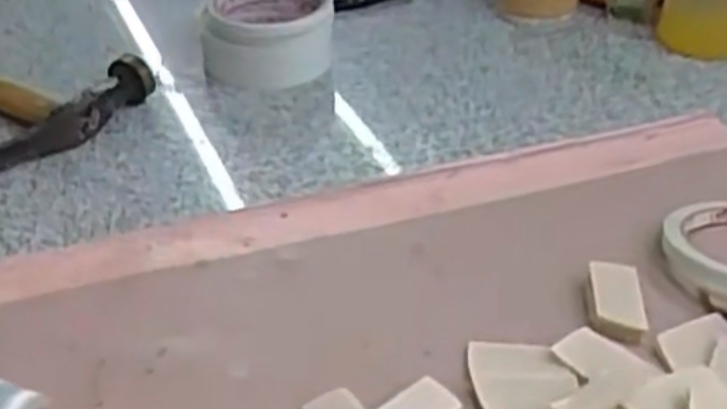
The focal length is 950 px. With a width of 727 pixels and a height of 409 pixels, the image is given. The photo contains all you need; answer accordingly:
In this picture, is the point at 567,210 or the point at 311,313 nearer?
the point at 311,313

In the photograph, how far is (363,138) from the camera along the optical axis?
596mm

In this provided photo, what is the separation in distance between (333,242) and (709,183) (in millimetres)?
212

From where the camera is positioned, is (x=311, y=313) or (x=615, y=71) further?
(x=615, y=71)

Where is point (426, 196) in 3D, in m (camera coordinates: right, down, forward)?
(0.035, -0.005, 0.544)

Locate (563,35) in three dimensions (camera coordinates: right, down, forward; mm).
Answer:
(147, -126, 718)

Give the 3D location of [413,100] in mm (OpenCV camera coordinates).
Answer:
(33, -70, 638)

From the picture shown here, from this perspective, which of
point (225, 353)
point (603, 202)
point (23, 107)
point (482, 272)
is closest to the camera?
point (225, 353)

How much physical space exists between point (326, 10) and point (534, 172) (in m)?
0.183

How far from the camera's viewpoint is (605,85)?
0.648 m

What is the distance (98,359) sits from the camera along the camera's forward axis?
0.444 metres

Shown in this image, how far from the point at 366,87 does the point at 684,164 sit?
0.698 ft

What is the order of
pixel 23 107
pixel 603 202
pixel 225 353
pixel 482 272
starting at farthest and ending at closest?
pixel 23 107
pixel 603 202
pixel 482 272
pixel 225 353

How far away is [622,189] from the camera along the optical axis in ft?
1.791

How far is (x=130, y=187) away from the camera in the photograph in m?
0.556

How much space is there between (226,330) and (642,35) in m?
0.415

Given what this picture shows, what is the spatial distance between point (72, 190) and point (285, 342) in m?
0.192

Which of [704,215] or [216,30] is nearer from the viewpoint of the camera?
[704,215]

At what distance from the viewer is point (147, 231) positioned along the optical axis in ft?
1.701

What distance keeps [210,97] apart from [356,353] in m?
0.278

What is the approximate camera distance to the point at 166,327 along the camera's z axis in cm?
45.3

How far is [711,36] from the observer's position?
0.688m

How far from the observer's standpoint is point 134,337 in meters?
0.451
